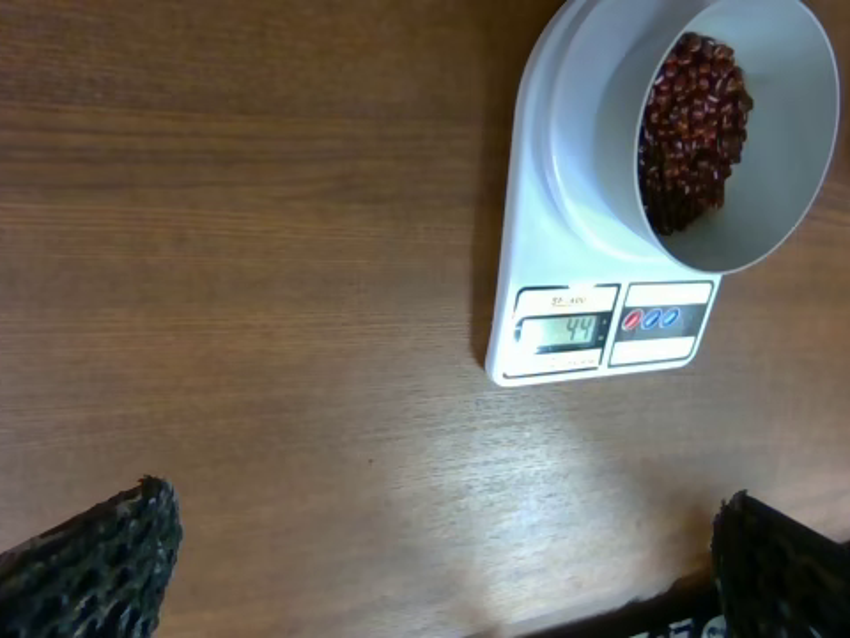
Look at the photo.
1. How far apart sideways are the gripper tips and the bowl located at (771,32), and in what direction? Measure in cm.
14.4 to the right
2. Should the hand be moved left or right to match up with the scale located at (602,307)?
right
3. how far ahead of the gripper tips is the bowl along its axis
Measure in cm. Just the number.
22.0
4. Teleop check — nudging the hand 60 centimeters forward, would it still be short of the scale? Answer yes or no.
No
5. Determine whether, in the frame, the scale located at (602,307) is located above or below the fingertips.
Above
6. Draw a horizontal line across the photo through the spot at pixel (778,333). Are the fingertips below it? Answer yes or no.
Yes
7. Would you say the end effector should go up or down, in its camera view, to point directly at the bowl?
up
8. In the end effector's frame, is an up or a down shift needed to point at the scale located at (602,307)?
down
